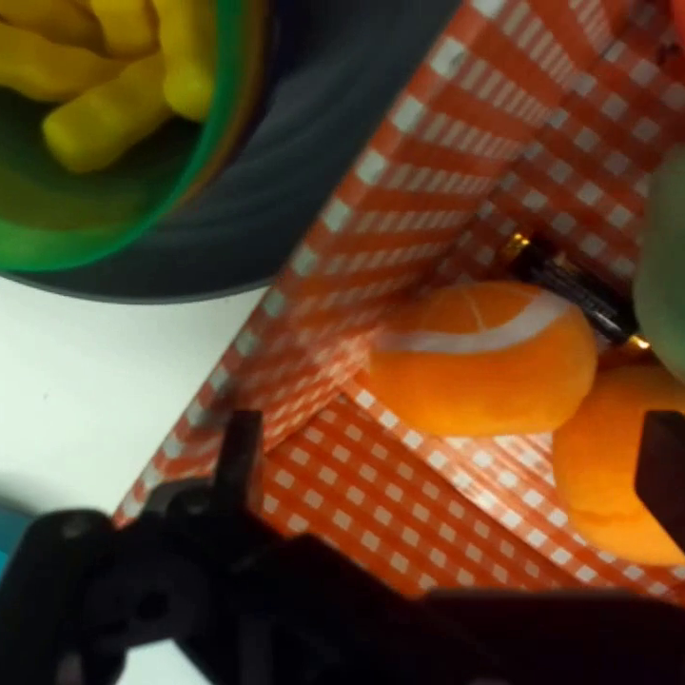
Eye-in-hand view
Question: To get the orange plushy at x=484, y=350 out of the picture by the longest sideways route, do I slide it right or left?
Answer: Left

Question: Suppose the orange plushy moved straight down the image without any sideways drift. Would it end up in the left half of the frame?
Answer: No

